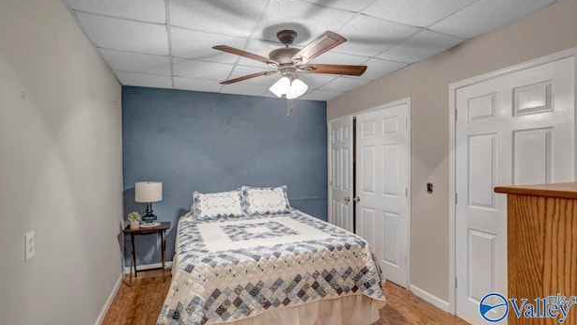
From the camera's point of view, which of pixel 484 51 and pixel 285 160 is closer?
pixel 484 51

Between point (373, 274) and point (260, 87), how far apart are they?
264 centimetres

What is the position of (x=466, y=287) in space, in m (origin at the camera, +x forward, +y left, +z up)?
(2.50, -1.51, -1.07)

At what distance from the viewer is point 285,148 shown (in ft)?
14.9

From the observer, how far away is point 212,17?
6.75 ft

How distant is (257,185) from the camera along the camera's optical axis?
4383 mm

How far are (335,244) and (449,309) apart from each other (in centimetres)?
125

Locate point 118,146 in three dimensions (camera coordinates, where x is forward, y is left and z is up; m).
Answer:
(3.54, 2.00, 0.19)

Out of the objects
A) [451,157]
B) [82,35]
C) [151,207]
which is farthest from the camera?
[151,207]

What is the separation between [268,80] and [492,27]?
2.24 m

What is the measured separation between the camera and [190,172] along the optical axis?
13.4 ft

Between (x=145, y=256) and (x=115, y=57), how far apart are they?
2.43 meters

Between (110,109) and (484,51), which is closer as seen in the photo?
(484,51)

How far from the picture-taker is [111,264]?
9.88 ft

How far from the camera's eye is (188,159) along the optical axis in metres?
4.07

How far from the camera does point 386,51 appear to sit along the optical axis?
8.83 ft

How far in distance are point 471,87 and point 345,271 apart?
1850 millimetres

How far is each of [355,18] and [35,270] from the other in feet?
7.75

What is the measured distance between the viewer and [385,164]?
3.48 metres

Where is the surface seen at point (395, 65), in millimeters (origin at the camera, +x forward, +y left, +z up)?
(3069, -1105, 1006)

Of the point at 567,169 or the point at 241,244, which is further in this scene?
the point at 241,244

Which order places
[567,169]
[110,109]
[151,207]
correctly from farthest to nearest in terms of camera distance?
[151,207] > [110,109] > [567,169]

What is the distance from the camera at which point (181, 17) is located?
206cm
